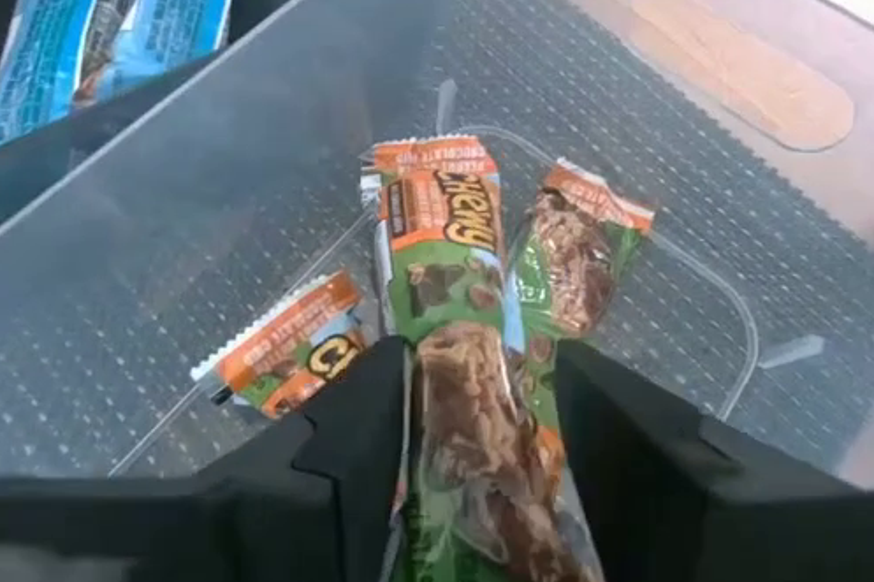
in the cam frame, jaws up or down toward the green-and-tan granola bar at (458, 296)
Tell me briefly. Needs to go up.
